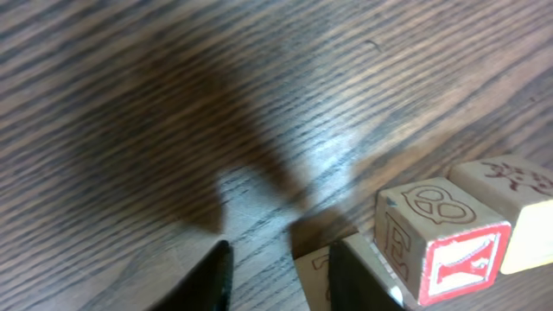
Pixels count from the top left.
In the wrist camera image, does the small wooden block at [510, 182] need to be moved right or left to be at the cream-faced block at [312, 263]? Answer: Left
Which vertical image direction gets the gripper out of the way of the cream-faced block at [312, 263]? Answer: Up
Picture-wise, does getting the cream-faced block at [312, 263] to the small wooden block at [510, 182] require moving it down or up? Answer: Up
